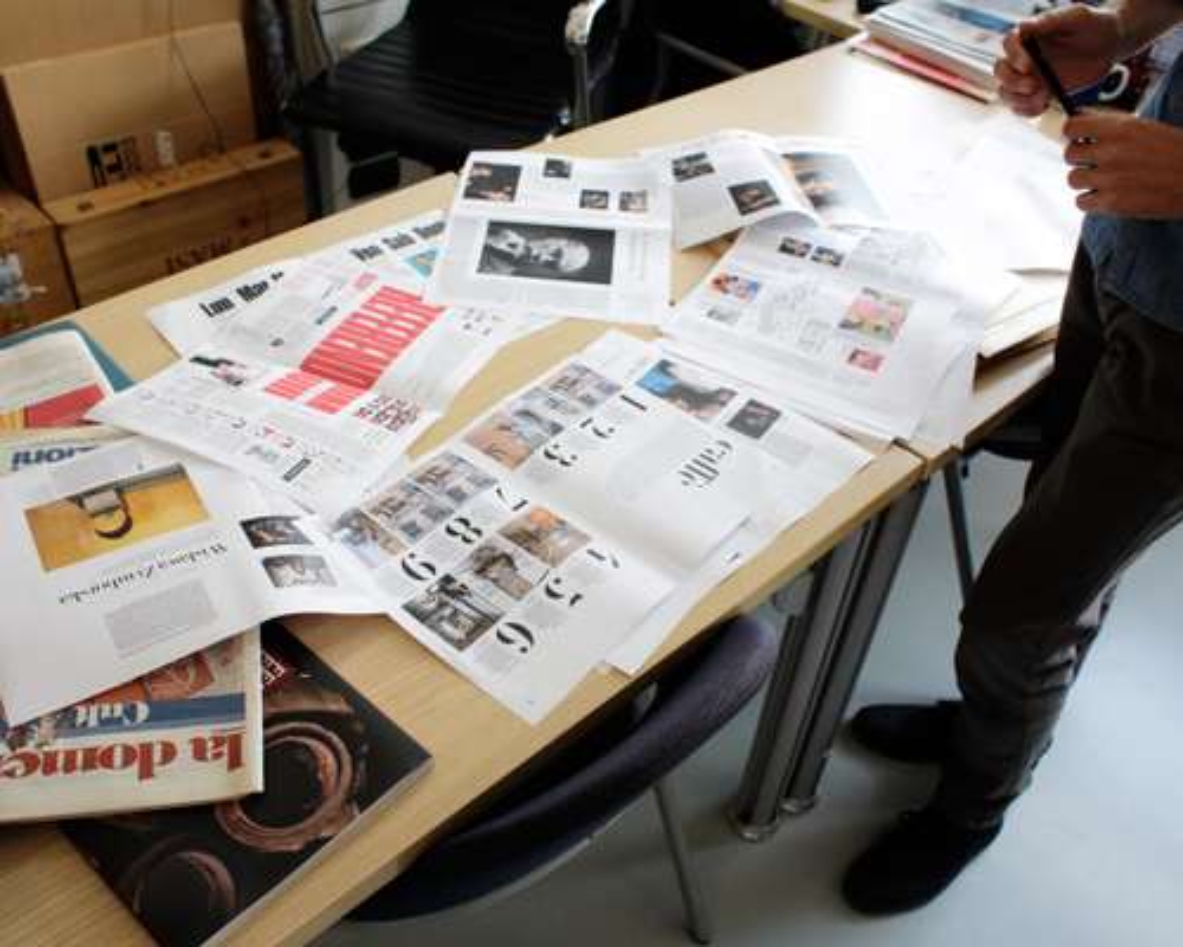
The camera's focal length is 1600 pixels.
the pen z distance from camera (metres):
2.1
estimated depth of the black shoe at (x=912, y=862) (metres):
2.5
